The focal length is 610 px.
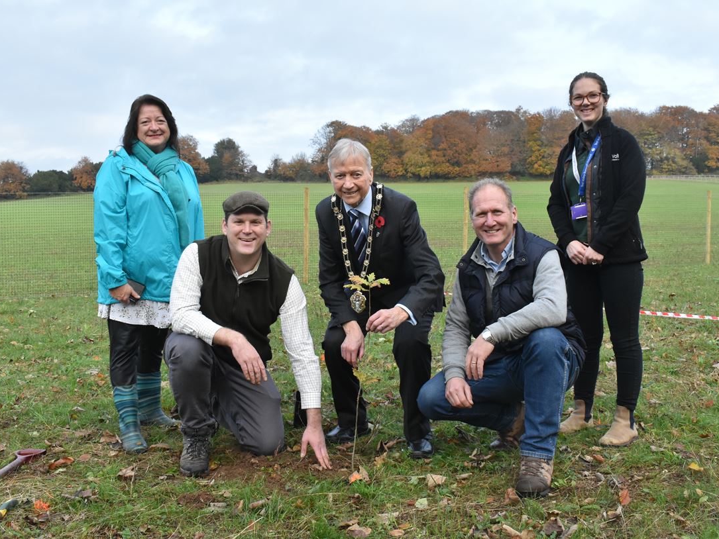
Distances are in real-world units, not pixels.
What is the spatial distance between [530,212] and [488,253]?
24.6m

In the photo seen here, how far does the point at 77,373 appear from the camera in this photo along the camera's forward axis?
18.5 feet

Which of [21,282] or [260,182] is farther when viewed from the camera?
[260,182]

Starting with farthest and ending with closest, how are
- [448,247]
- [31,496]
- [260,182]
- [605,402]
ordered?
[260,182], [448,247], [605,402], [31,496]

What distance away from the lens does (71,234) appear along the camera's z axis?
19.2 meters

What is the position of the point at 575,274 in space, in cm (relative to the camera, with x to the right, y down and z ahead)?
(142, 3, 403)

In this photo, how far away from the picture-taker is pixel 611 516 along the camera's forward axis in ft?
9.84

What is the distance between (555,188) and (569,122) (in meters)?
41.3

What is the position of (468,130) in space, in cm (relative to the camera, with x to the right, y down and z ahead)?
(742, -948, 4173)

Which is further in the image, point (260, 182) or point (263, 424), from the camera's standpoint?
point (260, 182)

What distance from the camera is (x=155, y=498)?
127 inches

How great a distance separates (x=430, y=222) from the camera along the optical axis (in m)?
23.1

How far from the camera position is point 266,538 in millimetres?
2887

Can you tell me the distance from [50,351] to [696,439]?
19.8ft

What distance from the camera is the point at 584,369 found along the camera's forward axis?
13.8ft

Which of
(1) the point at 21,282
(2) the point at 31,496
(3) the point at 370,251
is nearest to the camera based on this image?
(2) the point at 31,496

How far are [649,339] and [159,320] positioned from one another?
16.8ft

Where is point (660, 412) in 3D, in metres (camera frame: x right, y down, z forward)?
(2.17, 1.03, 4.41)

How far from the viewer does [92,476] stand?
3488mm

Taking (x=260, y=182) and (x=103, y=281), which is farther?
(x=260, y=182)

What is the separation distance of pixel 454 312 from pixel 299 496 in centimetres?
141

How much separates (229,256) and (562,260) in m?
2.18

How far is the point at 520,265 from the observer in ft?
11.5
